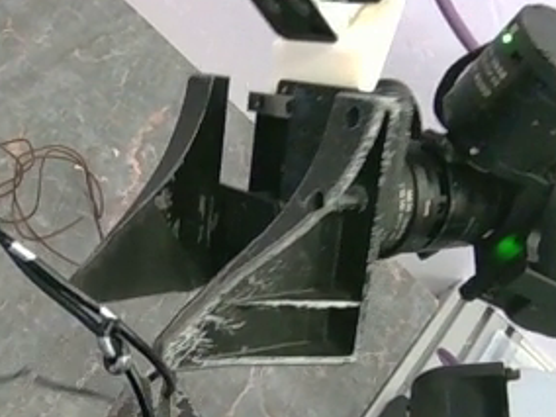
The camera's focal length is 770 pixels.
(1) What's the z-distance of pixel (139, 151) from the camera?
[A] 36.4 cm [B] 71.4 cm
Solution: [B]
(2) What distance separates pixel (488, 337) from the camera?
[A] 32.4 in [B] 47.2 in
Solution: [A]
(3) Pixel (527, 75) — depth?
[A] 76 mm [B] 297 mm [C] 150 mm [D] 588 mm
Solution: [B]
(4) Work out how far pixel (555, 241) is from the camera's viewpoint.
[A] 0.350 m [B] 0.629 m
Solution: [A]
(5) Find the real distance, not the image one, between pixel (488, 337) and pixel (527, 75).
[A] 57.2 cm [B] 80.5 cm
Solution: [A]
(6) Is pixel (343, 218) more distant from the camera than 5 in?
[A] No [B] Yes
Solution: [B]
